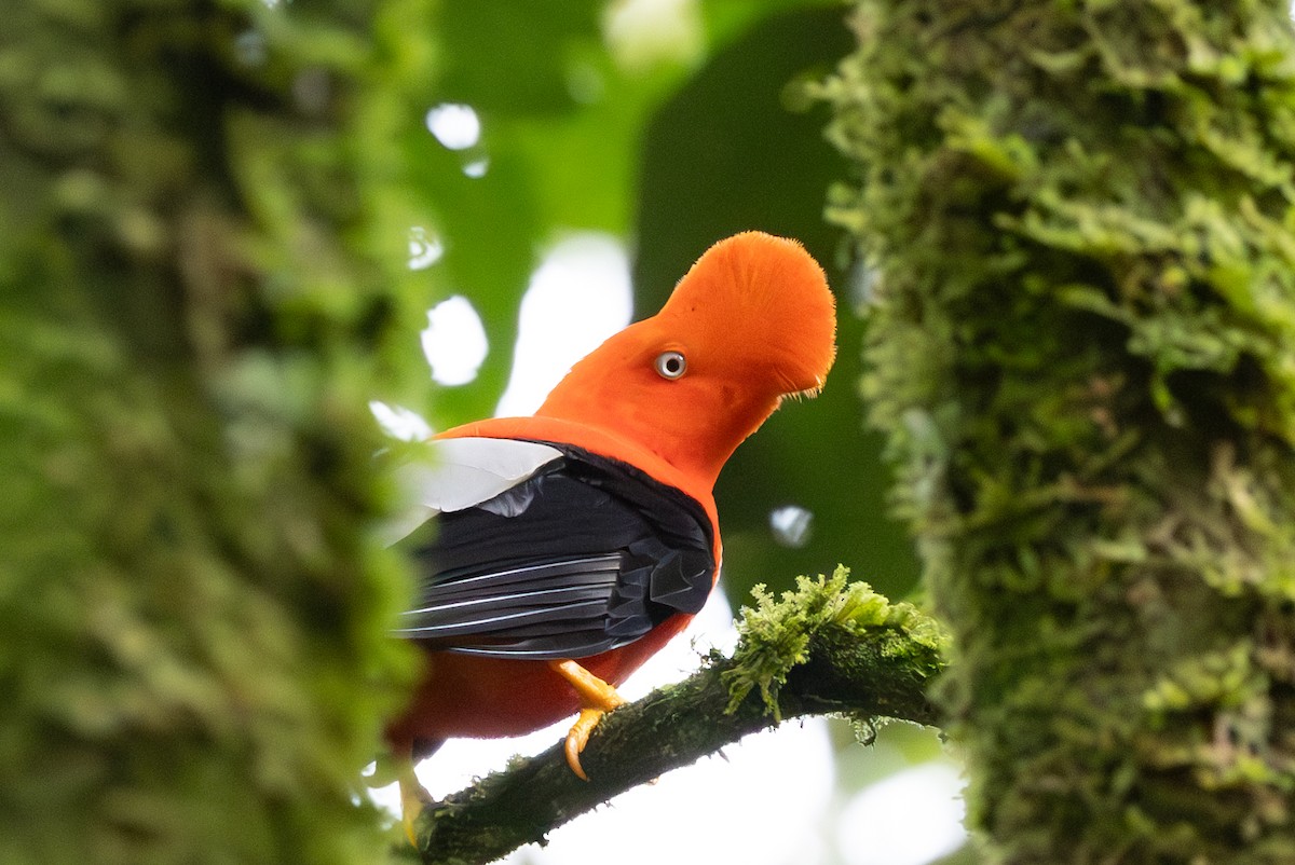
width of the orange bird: 4 inches
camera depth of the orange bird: 27 inches
